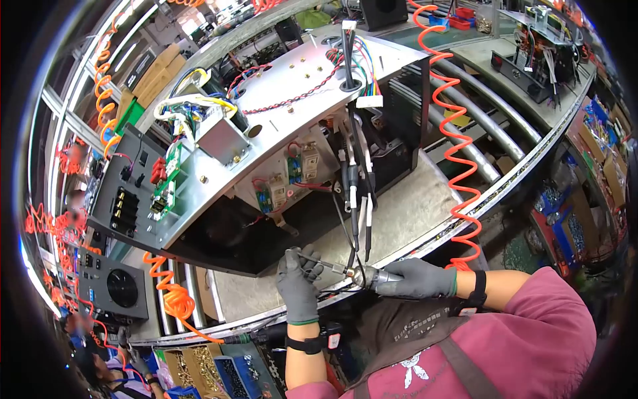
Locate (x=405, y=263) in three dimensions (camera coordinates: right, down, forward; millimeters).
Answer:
(139, 120, 349)

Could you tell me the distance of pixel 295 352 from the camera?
28.8 cm

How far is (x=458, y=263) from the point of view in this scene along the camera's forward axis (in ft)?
1.219

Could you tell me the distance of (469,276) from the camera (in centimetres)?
27.7

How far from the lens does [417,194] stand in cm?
45.2

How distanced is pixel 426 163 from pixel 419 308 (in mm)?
368

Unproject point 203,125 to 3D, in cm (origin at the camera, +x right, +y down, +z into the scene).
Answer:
(-15.9, -9.2, 20.6)

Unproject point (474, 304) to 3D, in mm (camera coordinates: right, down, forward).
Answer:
(250, 182, 255)

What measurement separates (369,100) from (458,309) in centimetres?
38.3

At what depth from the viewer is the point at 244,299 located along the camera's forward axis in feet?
1.556

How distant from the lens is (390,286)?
30.9 cm

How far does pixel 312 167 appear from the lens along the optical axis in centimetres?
37.3

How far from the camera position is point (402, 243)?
1.375 ft

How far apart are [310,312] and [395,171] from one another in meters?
0.370

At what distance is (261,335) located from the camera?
14.85 inches
